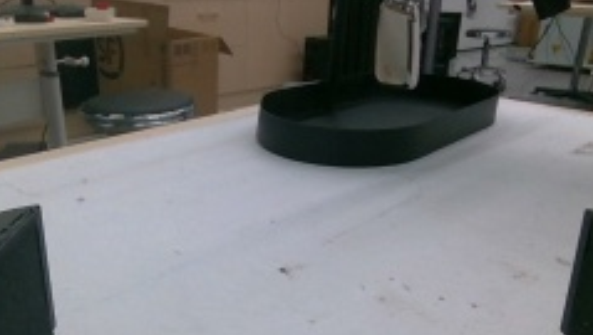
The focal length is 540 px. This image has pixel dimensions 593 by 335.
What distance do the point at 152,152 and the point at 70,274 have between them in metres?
0.19

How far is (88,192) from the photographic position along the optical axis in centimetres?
35.3

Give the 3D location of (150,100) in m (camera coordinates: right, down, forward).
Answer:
(-0.411, -0.186, 1.489)

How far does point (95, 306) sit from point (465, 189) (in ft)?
0.86

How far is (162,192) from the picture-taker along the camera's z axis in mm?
358

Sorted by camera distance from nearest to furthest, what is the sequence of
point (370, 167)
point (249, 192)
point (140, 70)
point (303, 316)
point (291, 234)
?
point (303, 316), point (291, 234), point (249, 192), point (370, 167), point (140, 70)

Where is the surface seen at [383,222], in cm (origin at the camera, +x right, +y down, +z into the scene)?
(5.2, 3.3, 33.0)

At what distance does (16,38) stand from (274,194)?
1.24 metres

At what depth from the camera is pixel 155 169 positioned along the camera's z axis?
0.40 m

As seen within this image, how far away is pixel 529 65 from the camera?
3867mm

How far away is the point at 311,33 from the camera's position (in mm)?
3593

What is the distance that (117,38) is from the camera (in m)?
2.26

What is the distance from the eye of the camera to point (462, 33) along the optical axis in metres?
3.93

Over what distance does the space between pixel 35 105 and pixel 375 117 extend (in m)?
1.67

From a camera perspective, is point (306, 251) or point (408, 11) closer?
point (306, 251)

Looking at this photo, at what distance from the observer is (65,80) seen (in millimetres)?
2227

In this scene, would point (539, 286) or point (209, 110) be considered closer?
point (539, 286)

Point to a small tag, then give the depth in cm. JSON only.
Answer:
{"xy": [398, 43], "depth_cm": 42.8}
